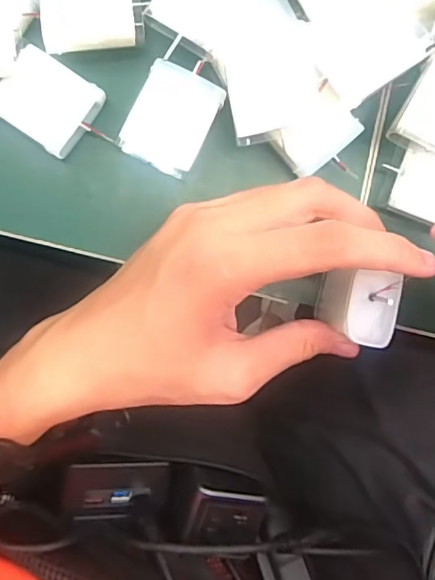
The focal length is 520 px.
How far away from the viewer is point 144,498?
1.258ft

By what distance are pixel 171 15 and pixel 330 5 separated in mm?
81

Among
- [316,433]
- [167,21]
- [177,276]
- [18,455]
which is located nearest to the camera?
[177,276]

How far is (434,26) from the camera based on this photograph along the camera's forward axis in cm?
23.9

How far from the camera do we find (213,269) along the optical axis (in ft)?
0.670

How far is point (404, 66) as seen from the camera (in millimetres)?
244

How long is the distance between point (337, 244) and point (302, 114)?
8.5 centimetres

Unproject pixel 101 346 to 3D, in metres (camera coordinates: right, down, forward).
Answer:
(-0.052, 0.024, 0.232)

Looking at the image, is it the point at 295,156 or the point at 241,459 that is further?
the point at 241,459

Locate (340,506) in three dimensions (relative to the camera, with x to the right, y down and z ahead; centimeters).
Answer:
(9.0, 15.7, 43.1)

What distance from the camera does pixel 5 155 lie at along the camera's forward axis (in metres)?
0.260

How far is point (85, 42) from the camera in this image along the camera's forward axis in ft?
0.794

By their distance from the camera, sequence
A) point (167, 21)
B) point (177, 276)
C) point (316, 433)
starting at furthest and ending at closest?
point (316, 433)
point (167, 21)
point (177, 276)

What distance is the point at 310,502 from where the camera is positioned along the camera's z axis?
437mm

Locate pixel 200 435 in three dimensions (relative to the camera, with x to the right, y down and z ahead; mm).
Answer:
(-16, 116, 455)

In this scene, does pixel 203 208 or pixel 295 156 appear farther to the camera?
pixel 295 156

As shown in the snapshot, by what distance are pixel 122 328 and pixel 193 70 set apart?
135mm

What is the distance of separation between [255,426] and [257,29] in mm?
322

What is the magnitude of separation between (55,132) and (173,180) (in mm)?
67

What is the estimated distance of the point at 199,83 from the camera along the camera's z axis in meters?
0.253

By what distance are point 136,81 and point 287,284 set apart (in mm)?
137

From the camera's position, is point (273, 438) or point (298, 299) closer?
point (298, 299)

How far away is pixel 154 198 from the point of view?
276 mm
